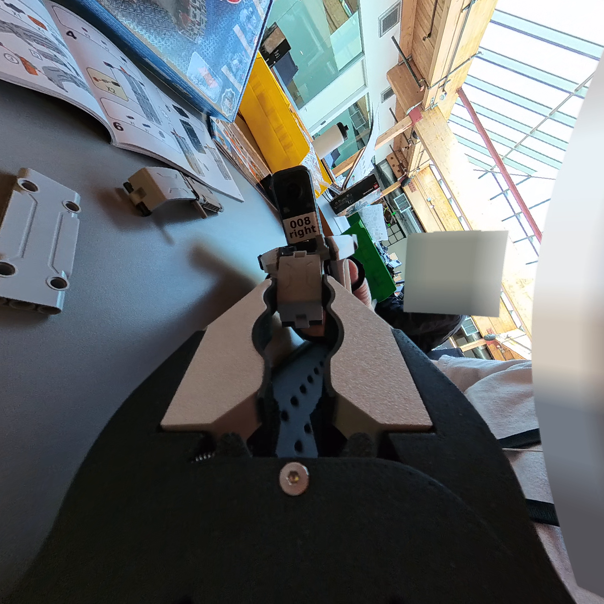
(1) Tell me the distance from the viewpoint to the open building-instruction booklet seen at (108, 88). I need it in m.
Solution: about 0.200 m
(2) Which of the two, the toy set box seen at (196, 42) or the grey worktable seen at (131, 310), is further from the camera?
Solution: the toy set box
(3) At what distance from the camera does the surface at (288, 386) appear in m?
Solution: about 0.206 m
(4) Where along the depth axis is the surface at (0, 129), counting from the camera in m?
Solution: about 0.125 m
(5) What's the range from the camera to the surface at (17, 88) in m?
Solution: about 0.143 m
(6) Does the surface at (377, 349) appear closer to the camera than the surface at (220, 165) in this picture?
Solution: yes
